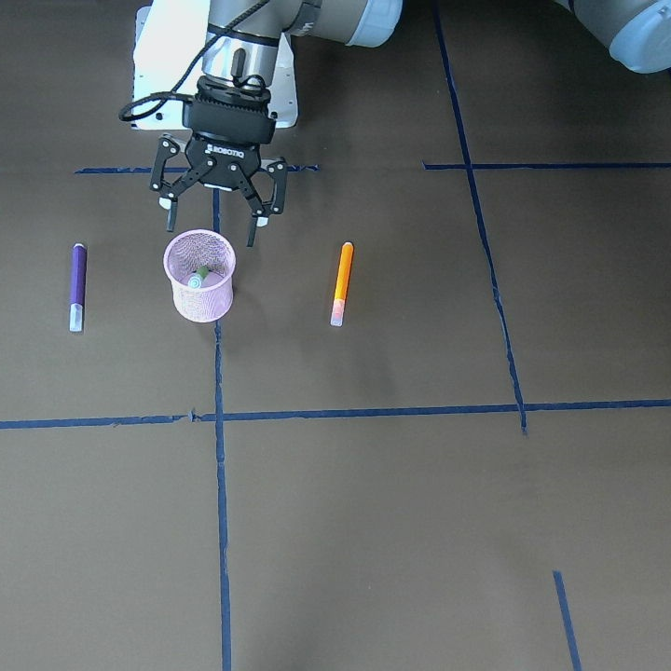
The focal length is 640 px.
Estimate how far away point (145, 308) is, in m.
0.891
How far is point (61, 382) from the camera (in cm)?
84.4
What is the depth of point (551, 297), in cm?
92.9
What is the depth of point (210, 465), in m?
0.810
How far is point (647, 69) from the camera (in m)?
0.764
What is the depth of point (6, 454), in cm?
80.7
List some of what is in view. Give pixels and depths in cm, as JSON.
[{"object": "pink mesh pen holder", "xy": [200, 263], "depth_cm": 90.6}, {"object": "orange highlighter pen", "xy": [346, 265], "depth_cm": 92.7}, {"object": "purple highlighter pen", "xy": [78, 275], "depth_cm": 90.2}]
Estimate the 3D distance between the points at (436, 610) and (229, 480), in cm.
28.7
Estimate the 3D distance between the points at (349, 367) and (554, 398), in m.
0.278
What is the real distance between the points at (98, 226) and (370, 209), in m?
0.408
